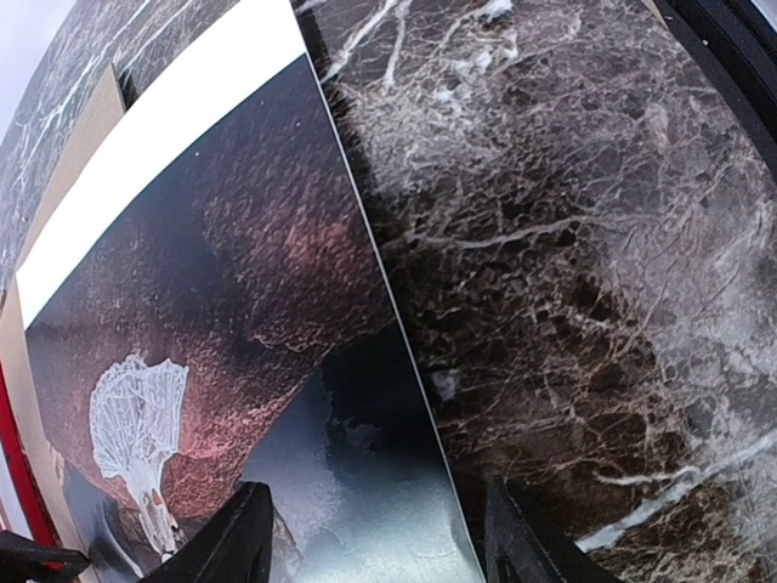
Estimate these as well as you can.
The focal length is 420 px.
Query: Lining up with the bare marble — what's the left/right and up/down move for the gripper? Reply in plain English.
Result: Shift it 45 millimetres right and 67 millimetres up.
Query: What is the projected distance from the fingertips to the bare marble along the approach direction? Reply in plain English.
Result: Still 27 millimetres.
